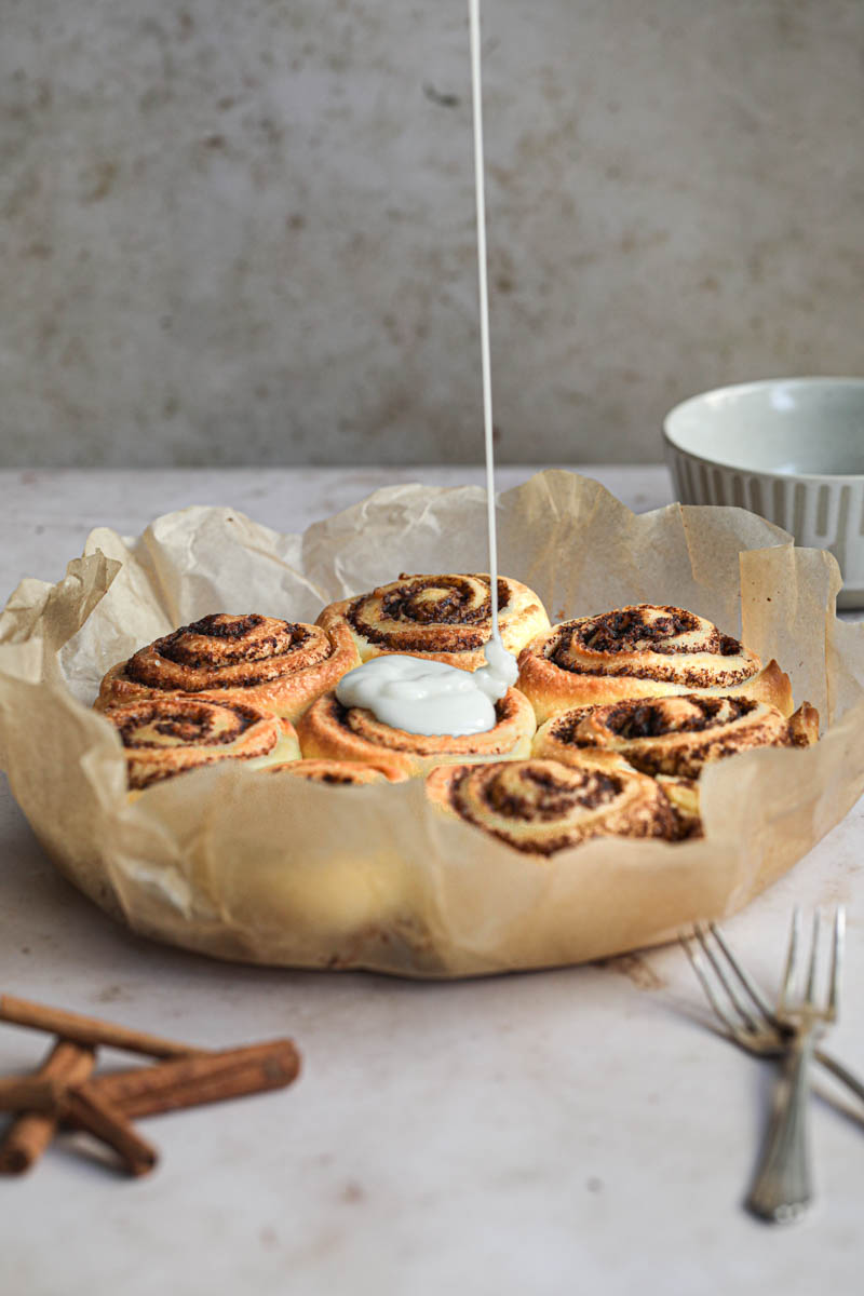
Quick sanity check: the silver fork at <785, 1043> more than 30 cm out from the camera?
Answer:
yep
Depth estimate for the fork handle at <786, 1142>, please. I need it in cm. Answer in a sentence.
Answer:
From the viewpoint of this photo, the fork handle at <786, 1142> is 53.9 cm away.
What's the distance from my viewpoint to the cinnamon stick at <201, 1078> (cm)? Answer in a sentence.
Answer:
The distance between the lens and the cinnamon stick at <201, 1078> is 55.7 cm.
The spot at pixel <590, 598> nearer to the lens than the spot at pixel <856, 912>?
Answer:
nope
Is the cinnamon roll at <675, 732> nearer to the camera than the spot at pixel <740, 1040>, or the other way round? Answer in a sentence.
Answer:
Between the spot at pixel <740, 1040> and the cinnamon roll at <675, 732>, the one that comes first in depth is the spot at pixel <740, 1040>.
